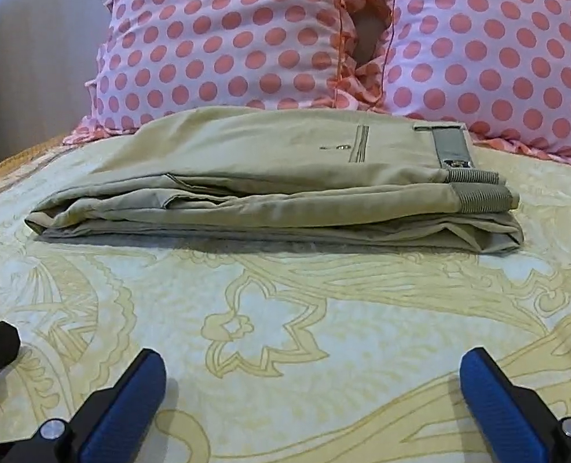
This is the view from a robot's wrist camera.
<question>Straight-line distance, the spot at (119,267) to the spot at (138,139)? (Unit: metres)</question>
<answer>Around 0.197 meters.</answer>
<question>How far is the spot at (8,227) to the spot at (544,116)? (Unit: metres)</question>
<answer>Around 0.596 meters.</answer>
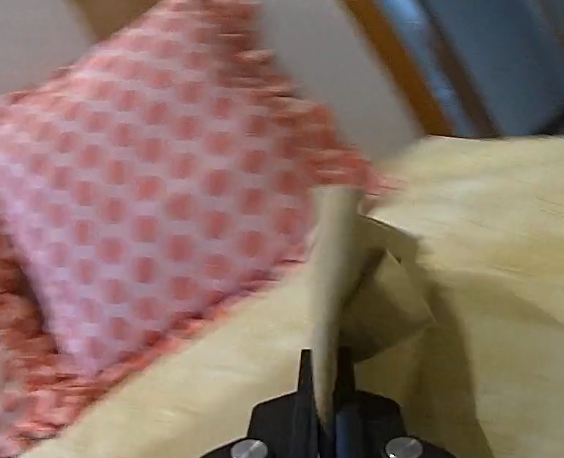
<question>Straight-line distance, the spot at (205,193) to the spot at (154,239)? (Unit: metres)</question>
<answer>Around 0.072 meters.</answer>
<question>How far is the spot at (531,337) to the spot at (138,436)? (Unit: metres)</question>
<answer>Around 0.285 meters.</answer>
